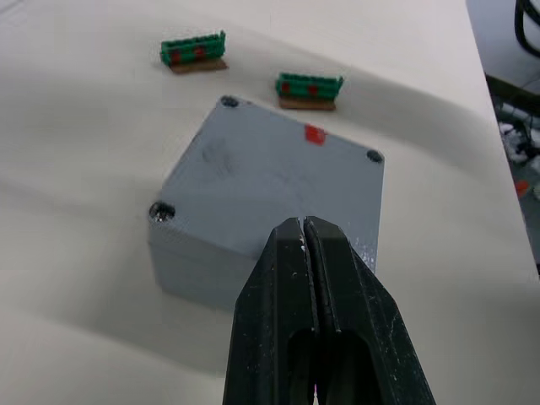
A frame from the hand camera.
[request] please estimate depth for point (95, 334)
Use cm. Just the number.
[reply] 11.9
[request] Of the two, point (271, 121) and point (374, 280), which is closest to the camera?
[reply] point (374, 280)
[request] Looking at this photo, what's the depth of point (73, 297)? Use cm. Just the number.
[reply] 12.4
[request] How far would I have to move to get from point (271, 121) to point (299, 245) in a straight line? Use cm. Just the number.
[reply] 7.2
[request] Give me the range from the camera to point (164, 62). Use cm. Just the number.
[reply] 22.2
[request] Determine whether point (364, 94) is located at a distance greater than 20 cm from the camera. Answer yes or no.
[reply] Yes
